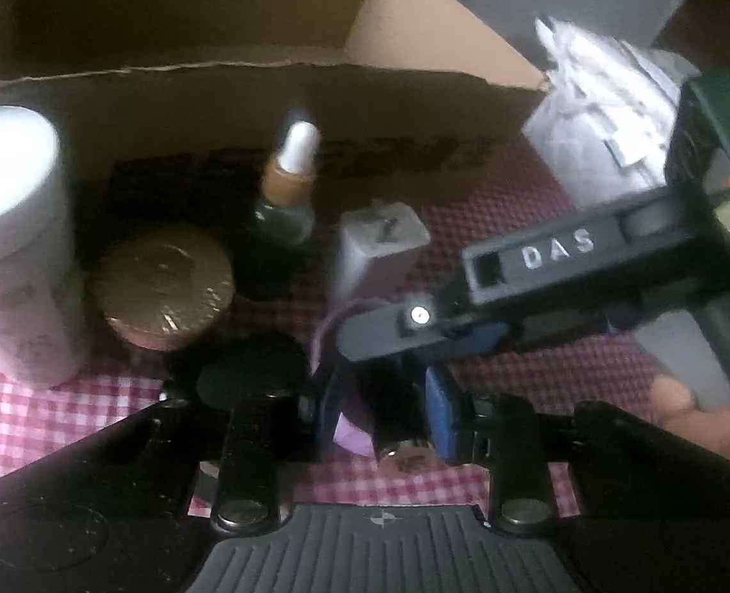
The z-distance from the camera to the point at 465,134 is 9.9 inches.
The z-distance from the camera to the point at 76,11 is 9.6 inches.
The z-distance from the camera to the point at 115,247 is 6.6 inches.
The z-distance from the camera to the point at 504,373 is 10.1 inches.
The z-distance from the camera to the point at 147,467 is 2.9 inches.
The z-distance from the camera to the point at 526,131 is 28.9 inches.
